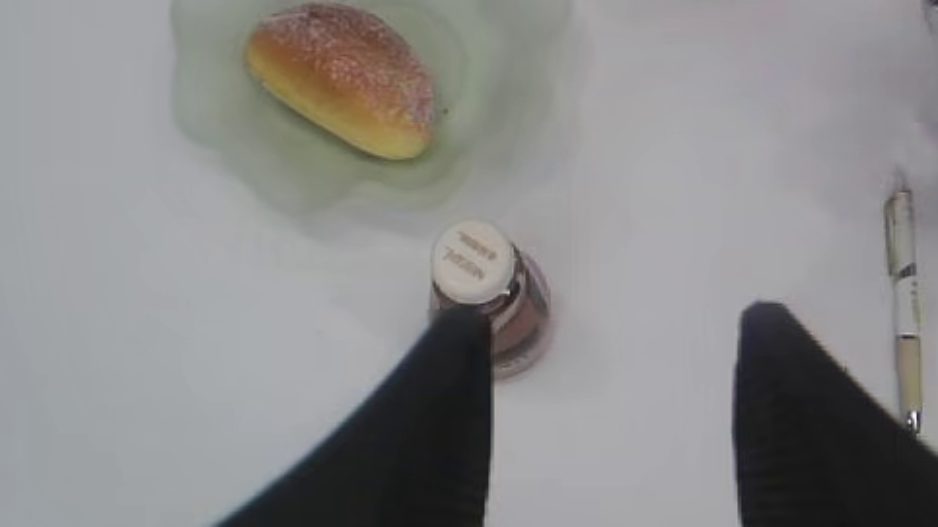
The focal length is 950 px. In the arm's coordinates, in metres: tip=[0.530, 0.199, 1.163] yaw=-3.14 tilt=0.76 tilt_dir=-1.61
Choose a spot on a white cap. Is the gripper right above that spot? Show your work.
White cap: pixel (471, 255)
Going straight down, the gripper lands at: (572, 484)
Offset right in the picture ≈ -0.042 m
Offset up in the picture ≈ 0.076 m
Picture right, in the arm's axes = (cos(yaw), sin(yaw)) = (cos(-3.14), sin(-3.14)) = (-1.000, -0.002)
Picture up, in the arm's axes = (-sin(yaw), cos(yaw)) = (0.002, -1.000)
Move = offset right * picture right + offset up * picture up = -0.042 * (-1.000, -0.002) + 0.076 * (0.002, -1.000) = (0.042, -0.076) m
Target = tip + move = (0.530, 0.199) + (0.042, -0.076) = (0.572, 0.123) m
Length of the move = sqrt(0.042^2 + (-0.076)^2) = 0.087 m
Lined up (within 0.02 m)? 0.087 >= 0.02, so no
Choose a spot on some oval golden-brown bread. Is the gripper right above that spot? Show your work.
Oval golden-brown bread: pixel (329, 61)
Going straight down, the gripper lands at: (572, 484)
Offset right in the picture ≈ -0.133 m
Offset up in the picture ≈ 0.206 m
Picture right, in the arm's axes = (cos(yaw), sin(yaw)) = (cos(-3.14), sin(-3.14)) = (-1.000, -0.002)
Picture up, in the arm's axes = (-sin(yaw), cos(yaw)) = (0.002, -1.000)
Move = offset right * picture right + offset up * picture up = -0.133 * (-1.000, -0.002) + 0.206 * (0.002, -1.000) = (0.133, -0.206) m
Target = tip + move = (0.530, 0.199) + (0.133, -0.206) = (0.663, -0.007) m
Length of the move = sqrt(0.133^2 + (-0.206)^2) = 0.245 m
Lined up (within 0.02 m)? 0.245 >= 0.02, so no
